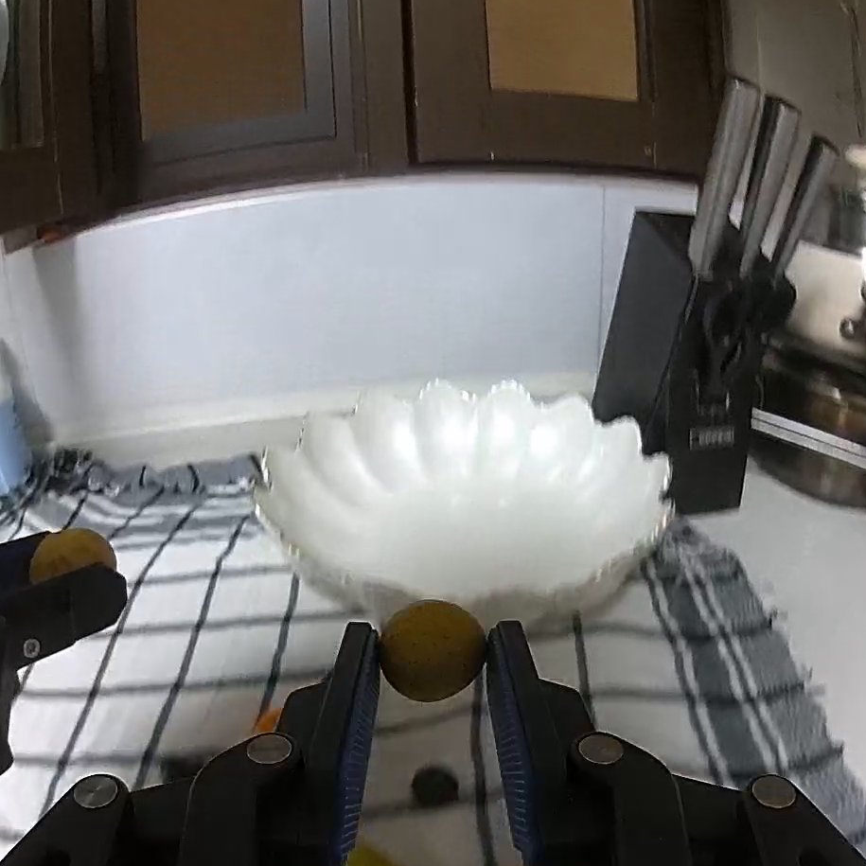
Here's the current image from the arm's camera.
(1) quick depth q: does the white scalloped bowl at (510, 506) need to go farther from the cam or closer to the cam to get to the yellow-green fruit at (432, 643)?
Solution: Closer
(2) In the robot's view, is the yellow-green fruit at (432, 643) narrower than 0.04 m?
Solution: Yep
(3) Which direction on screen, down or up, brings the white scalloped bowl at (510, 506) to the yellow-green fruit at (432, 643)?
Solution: Down
